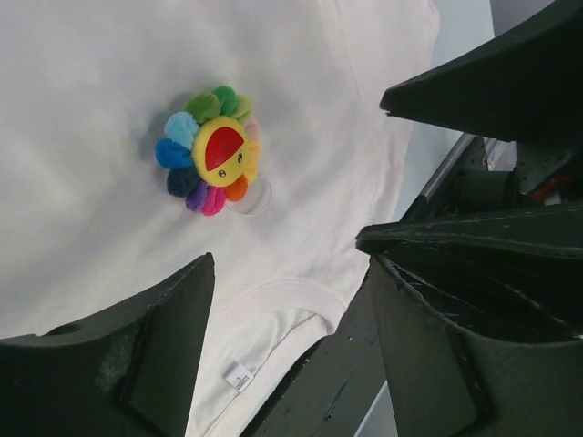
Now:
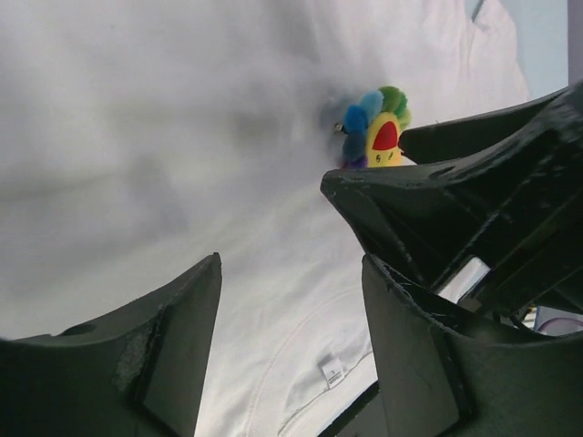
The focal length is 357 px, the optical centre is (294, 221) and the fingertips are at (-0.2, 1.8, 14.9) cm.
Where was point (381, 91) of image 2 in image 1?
[185, 111]
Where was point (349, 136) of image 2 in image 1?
[169, 174]
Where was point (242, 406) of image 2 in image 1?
out of view
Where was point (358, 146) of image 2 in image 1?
[185, 179]
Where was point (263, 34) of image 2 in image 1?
out of view
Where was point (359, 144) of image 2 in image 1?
[185, 176]
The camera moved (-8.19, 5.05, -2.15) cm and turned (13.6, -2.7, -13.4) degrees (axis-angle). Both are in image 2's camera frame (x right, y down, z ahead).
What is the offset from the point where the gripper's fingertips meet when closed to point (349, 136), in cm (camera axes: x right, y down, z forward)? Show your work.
In image 1: (169, 174)
Lens distortion: small
Corrected for the turn = (169, 174) rotated by (-13.6, 2.7, 13.4) degrees = (193, 233)
Parallax in x = 193 − 349 = -156 px
Pixels from centre = 193 − 294 = -101 px
Depth = (focal length × move right − pixels from centre × move ahead) / parallax = (357 × (-8.19) − (-101) × (-2.15)) / (-156) = (-2923.83 − 217.15) / (-156) = -3140.98 / (-156) = 20.1 cm
Right of the camera = (x − centre x) × depth / focal length = (349 − 294) × 20.1 / 357 = 3.1 cm
Down from the camera = (y − centre y) × depth / focal length = (136 − 221) × 20.1 / 357 = -4.8 cm
Offset = (right, down, depth) − fingertips = (3.1, -4.8, 20.1) − (-0.2, 1.8, 14.9) = (3.3, -6.6, 5.2) cm
If I closed now, would that point be between the fingertips? no
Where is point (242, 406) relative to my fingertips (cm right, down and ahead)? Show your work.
In image 1: out of view, so can't triangulate
Depth by eye ≈ 19.1 cm
Right of the camera = (x − centre x) × depth / focal length = (242 − 294) × 19.1 / 357 = -2.8 cm
Down from the camera = (y − centre y) × depth / focal length = (406 − 221) × 19.1 / 357 = 9.9 cm
Offset = (right, down, depth) − fingertips = (-2.8, 9.9, 19.1) − (-0.2, 1.8, 14.9) = (-2.6, 8.1, 4.2) cm
If I closed now, would that point be between the fingertips? no
